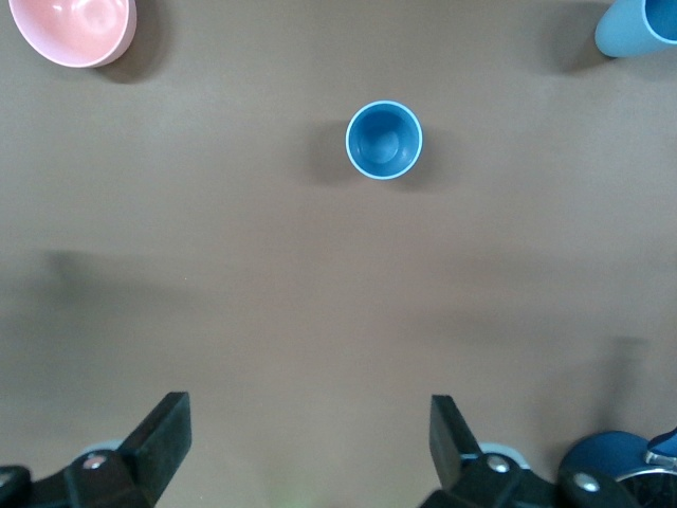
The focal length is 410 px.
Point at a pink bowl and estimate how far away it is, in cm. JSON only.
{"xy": [74, 32], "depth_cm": 49.5}
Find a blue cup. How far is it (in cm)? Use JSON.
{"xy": [384, 134], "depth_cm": 51.9}
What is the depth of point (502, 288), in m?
0.559
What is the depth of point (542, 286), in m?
0.556
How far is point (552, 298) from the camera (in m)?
0.560
